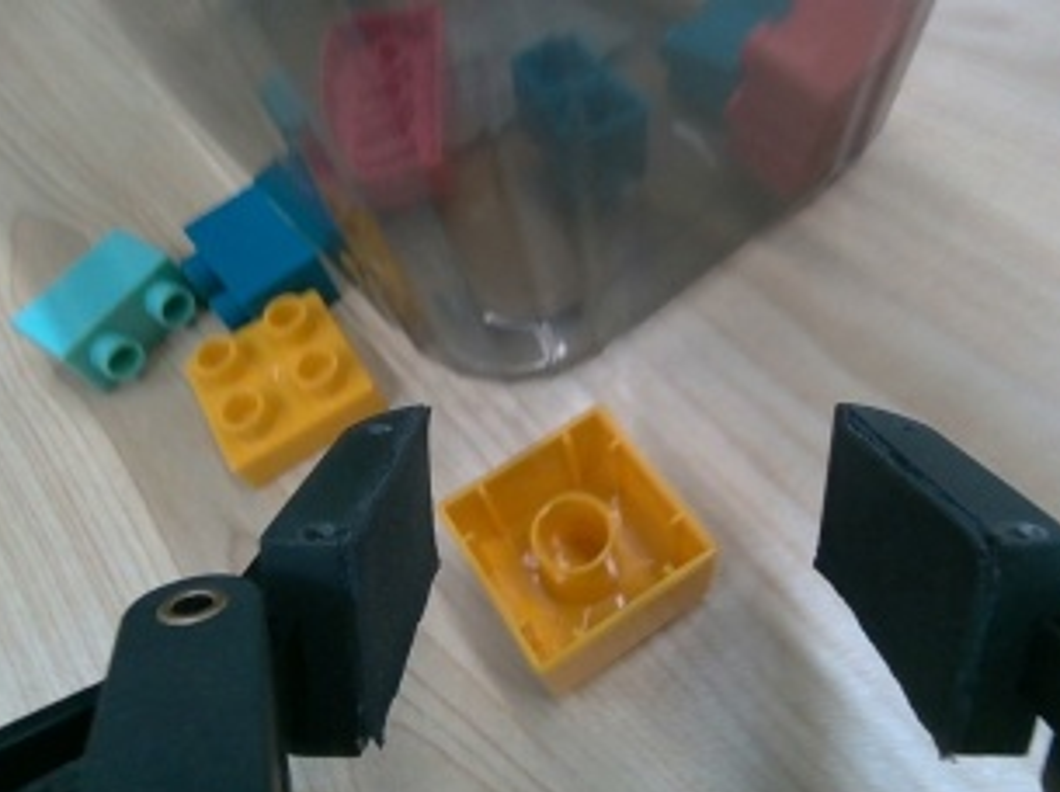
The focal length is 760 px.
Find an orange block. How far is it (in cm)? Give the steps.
Location: (279, 380)
Opposite edges: (209, 426), (350, 343)
Size in pixels = √((350 - 209)² + (426 - 343)²) = 164 px
Physical size ≈ 3.1 cm
Depth = focal length × physical size / size in pixels = 760 × 3.1 / 164 = 14.4 cm
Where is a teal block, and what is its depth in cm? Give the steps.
Location: (116, 303)
Opposite edges: (62, 359), (165, 256)
Size in pixels = √((165 - 62)² + (359 - 256)²) = 146 px
Physical size ≈ 3.0 cm
Depth = focal length × physical size / size in pixels = 760 × 3.0 / 146 = 15.6 cm
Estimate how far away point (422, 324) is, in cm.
13.7
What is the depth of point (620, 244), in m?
0.130
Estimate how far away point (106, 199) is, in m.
0.203
